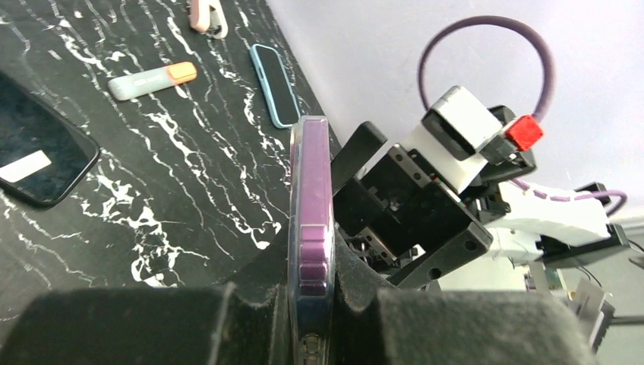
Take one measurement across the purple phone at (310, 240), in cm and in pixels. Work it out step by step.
Real size ≈ 1.1 cm
Endpoints: (289, 240), (333, 240)
Size in pixels = 333 - 289 = 44 px
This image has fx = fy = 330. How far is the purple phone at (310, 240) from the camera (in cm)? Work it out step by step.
Depth = focal length · real size / size in pixels = 330 · 1.1 / 44 = 8.3 cm
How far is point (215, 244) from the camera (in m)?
0.401
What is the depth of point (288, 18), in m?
0.695
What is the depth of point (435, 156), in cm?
23.8
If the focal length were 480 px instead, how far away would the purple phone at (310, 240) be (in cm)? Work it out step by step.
Depth = focal length · real size / size in pixels = 480 · 1.1 / 44 = 12.0 cm
